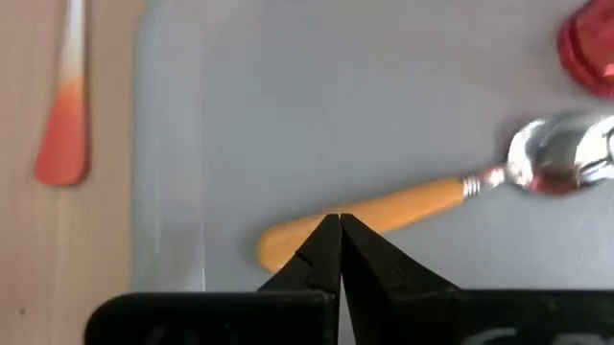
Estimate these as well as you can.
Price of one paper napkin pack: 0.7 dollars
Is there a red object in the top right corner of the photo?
Yes, there is a red object in the top right corner.
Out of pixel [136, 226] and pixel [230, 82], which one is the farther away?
Pixel [230, 82] is further away.
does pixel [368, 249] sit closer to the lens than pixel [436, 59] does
Yes
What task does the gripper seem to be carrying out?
Picking up a utensil
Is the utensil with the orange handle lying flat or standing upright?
Lying flat
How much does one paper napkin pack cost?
0.7 dollars
